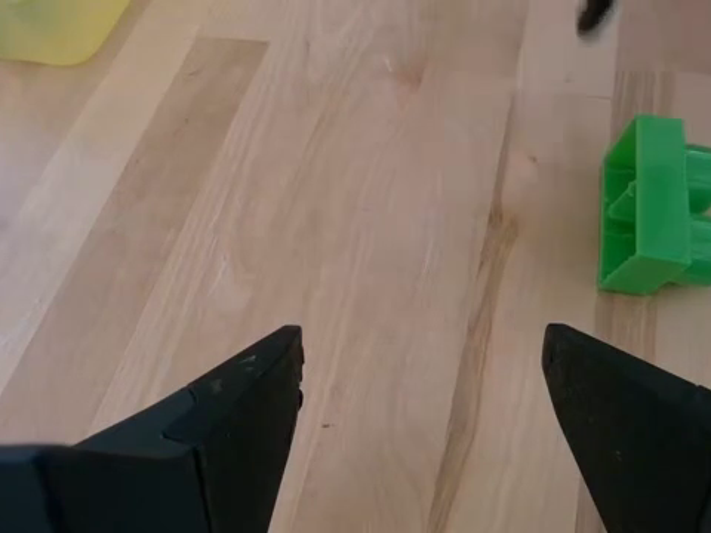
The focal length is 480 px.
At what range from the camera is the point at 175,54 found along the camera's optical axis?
28.6 centimetres

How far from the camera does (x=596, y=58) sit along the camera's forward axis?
23.5 cm

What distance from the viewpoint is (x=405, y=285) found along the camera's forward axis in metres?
0.200

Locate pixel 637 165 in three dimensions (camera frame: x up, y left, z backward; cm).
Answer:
(3.6, -10.1, -16.7)

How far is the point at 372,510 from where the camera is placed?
0.547ft

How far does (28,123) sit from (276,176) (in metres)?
0.159

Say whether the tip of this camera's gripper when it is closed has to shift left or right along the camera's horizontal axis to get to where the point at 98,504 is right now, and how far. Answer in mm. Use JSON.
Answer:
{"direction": "left", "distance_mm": 38}

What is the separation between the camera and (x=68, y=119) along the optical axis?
27.7 cm

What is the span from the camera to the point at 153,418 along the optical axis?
67 millimetres

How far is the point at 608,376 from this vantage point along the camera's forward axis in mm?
78

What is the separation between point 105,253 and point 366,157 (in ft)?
0.434

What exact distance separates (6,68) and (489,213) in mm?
307

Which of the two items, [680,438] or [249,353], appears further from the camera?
[249,353]

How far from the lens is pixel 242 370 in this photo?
0.083 metres

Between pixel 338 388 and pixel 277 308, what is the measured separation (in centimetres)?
4.4

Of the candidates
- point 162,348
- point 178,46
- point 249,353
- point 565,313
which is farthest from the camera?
point 178,46

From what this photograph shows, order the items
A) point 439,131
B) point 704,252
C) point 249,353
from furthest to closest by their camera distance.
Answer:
1. point 439,131
2. point 704,252
3. point 249,353

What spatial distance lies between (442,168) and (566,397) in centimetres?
14.8

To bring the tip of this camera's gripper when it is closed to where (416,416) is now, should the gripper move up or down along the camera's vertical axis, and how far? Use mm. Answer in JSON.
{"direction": "down", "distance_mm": 36}

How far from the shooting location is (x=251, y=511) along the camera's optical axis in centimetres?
7.8

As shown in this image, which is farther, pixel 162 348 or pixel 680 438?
pixel 162 348

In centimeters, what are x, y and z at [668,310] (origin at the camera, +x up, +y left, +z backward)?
(-1.7, -12.0, -17.8)

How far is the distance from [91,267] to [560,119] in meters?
0.232

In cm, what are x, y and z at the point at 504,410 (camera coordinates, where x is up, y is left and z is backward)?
(-5.3, -5.5, -17.3)

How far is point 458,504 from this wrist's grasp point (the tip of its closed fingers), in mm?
85

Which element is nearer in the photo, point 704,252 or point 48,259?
point 704,252

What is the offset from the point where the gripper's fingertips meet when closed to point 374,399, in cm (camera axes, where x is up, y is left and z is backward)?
(-3.0, 0.8, -7.4)
